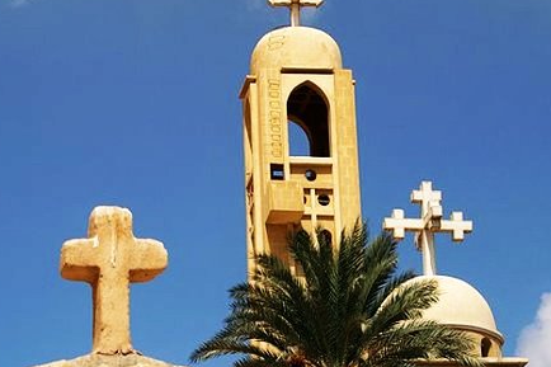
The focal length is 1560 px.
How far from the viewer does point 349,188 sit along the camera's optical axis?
1258 inches

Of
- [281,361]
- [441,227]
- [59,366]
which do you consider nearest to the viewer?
[59,366]

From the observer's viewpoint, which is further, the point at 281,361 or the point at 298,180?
the point at 298,180

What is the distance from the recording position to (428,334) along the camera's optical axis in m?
20.6

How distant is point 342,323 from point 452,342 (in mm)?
2004

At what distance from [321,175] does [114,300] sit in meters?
25.5

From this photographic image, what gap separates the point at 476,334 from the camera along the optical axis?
2603cm

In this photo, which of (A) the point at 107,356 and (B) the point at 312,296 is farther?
(B) the point at 312,296

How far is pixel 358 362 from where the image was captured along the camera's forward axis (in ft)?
65.9

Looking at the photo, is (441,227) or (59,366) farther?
(441,227)

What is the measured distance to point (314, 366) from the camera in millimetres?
20166

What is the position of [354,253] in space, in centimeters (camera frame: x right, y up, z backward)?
(107, -94, -2090)

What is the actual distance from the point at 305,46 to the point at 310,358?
45.8 ft

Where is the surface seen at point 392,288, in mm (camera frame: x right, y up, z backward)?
(1571, -1410, -20802)

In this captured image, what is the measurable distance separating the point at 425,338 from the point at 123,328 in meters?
14.2

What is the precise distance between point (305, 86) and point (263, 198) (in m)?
2.98

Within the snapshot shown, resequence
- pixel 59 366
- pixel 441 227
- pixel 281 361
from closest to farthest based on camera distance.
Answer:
pixel 59 366 < pixel 281 361 < pixel 441 227

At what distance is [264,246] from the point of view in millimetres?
30679

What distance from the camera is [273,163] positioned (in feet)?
104

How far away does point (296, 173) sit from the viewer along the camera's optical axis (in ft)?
105

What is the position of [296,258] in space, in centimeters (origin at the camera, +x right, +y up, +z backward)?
(29, -105, -2175)

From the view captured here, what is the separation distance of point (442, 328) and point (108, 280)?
48.2 feet

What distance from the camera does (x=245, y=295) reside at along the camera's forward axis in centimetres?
2143
